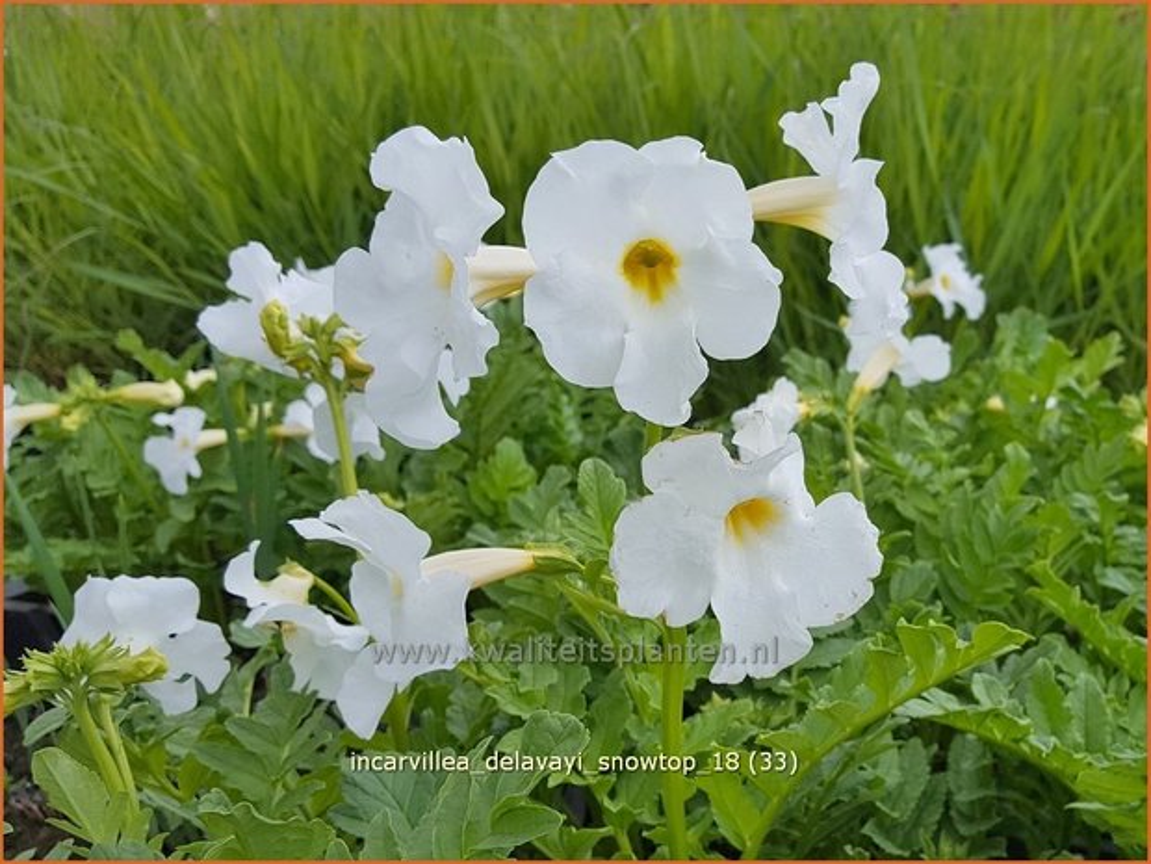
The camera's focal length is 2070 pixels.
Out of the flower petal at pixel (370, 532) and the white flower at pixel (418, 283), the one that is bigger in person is the white flower.
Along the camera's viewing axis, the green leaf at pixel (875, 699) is 53.0 centimetres out.
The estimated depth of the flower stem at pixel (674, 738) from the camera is 51.0 centimetres.
